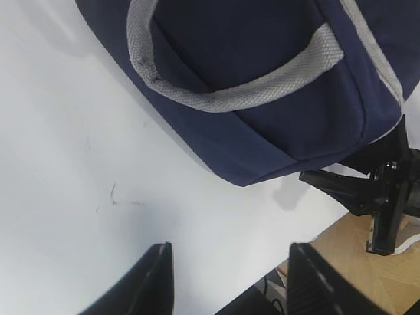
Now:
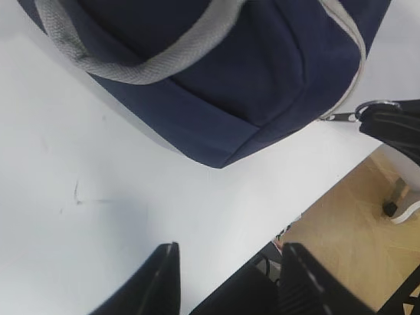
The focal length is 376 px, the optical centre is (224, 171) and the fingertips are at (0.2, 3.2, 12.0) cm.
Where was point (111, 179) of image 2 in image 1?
[146, 184]
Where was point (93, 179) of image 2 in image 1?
[129, 182]
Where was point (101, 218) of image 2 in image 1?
[132, 219]
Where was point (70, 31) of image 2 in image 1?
[149, 56]
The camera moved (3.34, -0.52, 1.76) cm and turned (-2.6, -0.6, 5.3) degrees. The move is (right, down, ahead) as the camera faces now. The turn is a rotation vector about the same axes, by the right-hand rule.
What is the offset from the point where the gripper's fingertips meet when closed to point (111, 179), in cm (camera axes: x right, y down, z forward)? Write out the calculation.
In image 1: (146, 184)
Lens distortion: small
With the camera's turn undone = (146, 184) rotated by (2.6, 0.6, -5.3) degrees = (151, 174)
Shift in x = 151 - 111 = 40 px
Pixels from centre = 151 - 224 = -73 px
Depth = (focal length * move right - pixels from centre * move ahead) / shift = (376 * 3.34 - (-73) * 1.76) / 40 = (1255.84 - (-128.48)) / 40 = 1384.32 / 40 = 34.6 cm
Right of the camera = (x - centre x) * depth / focal length = (111 - 224) * 34.6 / 376 = -10.4 cm
Down from the camera = (y - centre y) * depth / focal length = (179 - 171) * 34.6 / 376 = 0.7 cm
From the fingertips = (right, down, depth) - fingertips = (-10.4, 0.7, 34.6) - (0.2, 3.2, 12.0) = (-10.6, -2.5, 22.6) cm
Would the fingertips close on that exact spot? no
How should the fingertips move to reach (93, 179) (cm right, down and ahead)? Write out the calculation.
In image 1: (129, 182)
Lens distortion: small
With the camera's turn undone = (129, 182) rotated by (2.6, 0.6, -5.3) degrees = (134, 173)
Shift in x = 134 - 93 = 41 px
Pixels from centre = 134 - 224 = -90 px
Depth = (focal length * move right - pixels from centre * move ahead) / shift = (376 * 3.34 - (-90) * 1.76) / 41 = (1255.84 - (-158.4)) / 41 = 1414.24 / 41 = 34.5 cm
Right of the camera = (x - centre x) * depth / focal length = (93 - 224) * 34.5 / 376 = -12.0 cm
Down from the camera = (y - centre y) * depth / focal length = (179 - 171) * 34.5 / 376 = 0.7 cm
From the fingertips = (right, down, depth) - fingertips = (-12.0, 0.7, 34.5) - (0.2, 3.2, 12.0) = (-12.2, -2.5, 22.5) cm
Would the fingertips close on that exact spot? no
